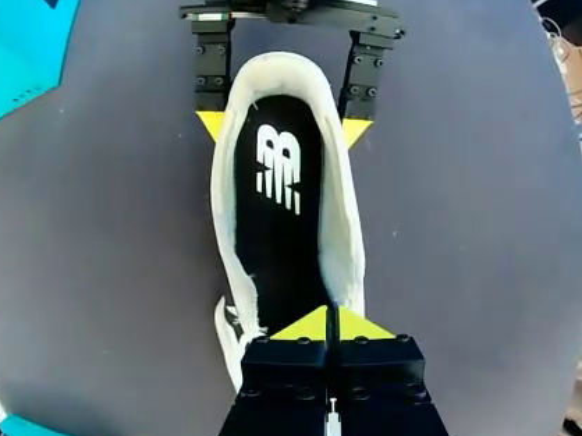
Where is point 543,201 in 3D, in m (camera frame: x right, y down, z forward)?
(0.294, -0.014, 0.252)

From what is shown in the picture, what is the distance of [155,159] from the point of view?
228 millimetres

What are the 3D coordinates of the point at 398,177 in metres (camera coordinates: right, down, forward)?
(0.092, -0.034, 0.240)

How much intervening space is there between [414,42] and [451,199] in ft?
0.54

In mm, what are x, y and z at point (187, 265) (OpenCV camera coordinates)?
(-86, 40, 232)

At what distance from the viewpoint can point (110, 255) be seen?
22.8 cm

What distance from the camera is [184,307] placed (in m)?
0.23

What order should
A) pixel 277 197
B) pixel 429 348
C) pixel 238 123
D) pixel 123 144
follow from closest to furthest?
1. pixel 238 123
2. pixel 277 197
3. pixel 123 144
4. pixel 429 348

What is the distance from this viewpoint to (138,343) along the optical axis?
23.1cm

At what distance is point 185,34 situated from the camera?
0.742 ft

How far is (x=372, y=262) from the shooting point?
0.24 metres

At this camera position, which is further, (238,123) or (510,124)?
(510,124)

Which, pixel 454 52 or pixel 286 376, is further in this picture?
pixel 454 52

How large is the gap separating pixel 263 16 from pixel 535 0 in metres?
2.10

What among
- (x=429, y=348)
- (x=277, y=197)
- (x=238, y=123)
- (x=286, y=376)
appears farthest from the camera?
(x=429, y=348)

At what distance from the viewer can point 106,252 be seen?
0.23m

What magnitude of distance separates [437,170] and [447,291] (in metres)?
0.12

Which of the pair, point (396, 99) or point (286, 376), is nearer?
point (286, 376)

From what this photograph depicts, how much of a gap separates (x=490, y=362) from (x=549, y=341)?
0.12 m

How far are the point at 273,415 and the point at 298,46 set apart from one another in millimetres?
265

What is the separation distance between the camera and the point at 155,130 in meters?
0.23

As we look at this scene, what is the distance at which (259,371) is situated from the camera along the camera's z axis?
7.7cm

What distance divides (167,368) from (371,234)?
0.734ft
